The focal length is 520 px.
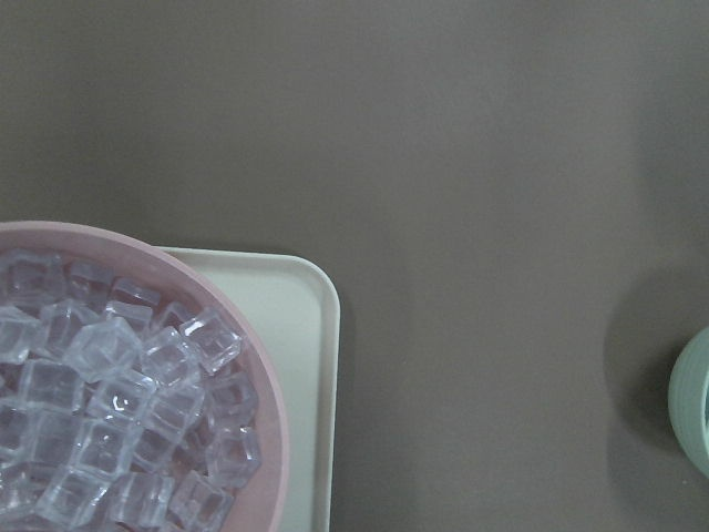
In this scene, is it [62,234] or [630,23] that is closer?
[62,234]

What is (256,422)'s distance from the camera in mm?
266

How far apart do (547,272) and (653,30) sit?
8.25 inches

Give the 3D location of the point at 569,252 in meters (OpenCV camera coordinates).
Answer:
(0.156, -0.012, 0.374)

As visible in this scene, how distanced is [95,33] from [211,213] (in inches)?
4.92

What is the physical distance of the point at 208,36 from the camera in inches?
12.62

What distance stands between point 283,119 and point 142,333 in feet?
0.526

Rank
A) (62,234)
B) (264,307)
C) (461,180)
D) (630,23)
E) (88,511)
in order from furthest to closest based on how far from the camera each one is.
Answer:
(630,23)
(461,180)
(264,307)
(88,511)
(62,234)

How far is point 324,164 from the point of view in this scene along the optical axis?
335 mm

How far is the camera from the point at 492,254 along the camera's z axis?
0.360 meters

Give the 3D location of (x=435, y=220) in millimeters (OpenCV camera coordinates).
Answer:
(55, -33, 351)

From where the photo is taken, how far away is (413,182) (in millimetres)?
349

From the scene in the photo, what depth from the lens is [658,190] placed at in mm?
392

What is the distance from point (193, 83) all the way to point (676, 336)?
1.279ft

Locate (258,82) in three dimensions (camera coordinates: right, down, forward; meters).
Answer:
(-0.061, -0.118, 0.327)

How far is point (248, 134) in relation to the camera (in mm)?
325

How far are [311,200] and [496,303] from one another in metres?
0.147

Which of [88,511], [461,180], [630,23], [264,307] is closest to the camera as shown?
[88,511]

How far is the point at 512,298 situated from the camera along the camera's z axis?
0.362m

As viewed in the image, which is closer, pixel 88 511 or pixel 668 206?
pixel 88 511

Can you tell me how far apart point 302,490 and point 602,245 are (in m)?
0.272

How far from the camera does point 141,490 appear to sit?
10.06 inches

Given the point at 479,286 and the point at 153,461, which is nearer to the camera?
the point at 153,461
